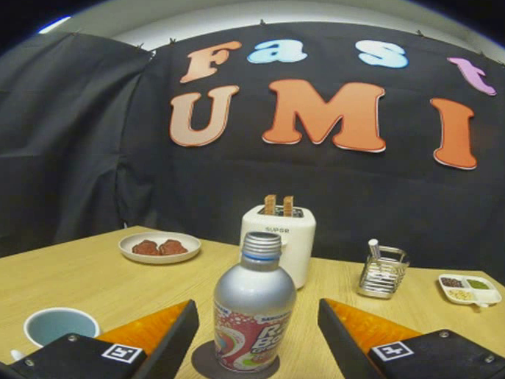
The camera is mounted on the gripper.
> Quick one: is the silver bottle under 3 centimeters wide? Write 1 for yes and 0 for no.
0
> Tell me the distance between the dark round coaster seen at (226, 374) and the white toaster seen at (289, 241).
26.6 centimeters.
